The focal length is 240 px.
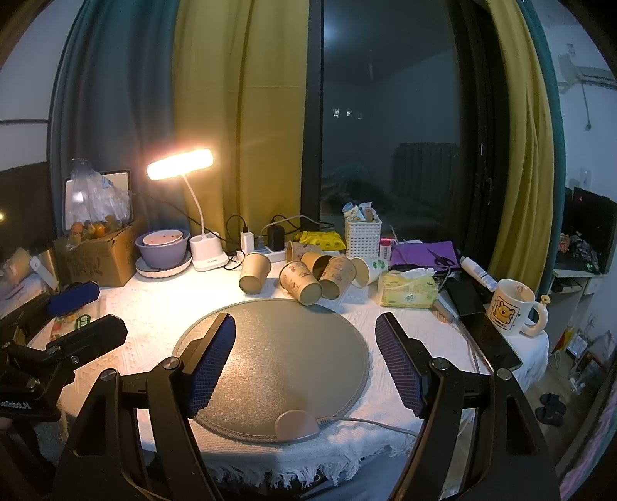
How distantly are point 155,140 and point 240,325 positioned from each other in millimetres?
558

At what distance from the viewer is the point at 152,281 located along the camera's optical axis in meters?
0.533

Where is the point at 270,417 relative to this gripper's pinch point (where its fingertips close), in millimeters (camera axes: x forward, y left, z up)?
(109, 44, -167)

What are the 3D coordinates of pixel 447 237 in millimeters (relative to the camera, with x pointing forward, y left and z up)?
(1096, -752, 76)

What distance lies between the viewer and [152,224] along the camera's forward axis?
2.172 ft

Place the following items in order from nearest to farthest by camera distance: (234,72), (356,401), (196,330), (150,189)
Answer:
(356,401)
(196,330)
(234,72)
(150,189)

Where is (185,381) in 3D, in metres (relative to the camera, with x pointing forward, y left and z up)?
(0.067, 0.042, -0.045)

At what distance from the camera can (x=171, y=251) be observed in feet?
1.828

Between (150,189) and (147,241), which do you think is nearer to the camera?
(147,241)

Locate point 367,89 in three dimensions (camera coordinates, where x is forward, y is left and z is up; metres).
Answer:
(0.702, -0.227, 0.596)

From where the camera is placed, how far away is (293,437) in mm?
207

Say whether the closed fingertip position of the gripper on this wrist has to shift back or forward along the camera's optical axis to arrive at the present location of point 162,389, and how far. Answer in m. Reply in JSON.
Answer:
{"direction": "back", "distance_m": 0.072}

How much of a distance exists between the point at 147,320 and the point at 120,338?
14.72 inches

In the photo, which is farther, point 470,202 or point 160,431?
point 470,202

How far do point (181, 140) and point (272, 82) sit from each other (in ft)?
0.941

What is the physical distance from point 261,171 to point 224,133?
0.153 metres

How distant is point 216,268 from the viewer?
2.062 feet

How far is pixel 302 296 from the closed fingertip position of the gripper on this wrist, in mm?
333

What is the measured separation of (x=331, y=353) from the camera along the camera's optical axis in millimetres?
351

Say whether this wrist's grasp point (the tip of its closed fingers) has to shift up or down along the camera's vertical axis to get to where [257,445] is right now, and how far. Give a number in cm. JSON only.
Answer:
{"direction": "down", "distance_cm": 18.6}

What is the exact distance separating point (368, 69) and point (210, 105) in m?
0.597

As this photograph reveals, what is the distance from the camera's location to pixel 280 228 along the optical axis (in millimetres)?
678

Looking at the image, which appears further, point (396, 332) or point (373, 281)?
point (373, 281)

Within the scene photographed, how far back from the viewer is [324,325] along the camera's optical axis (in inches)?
16.45

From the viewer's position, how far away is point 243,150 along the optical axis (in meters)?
0.593

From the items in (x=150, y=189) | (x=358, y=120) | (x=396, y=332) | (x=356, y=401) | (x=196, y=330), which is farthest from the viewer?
(x=358, y=120)

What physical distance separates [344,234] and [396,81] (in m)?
0.676
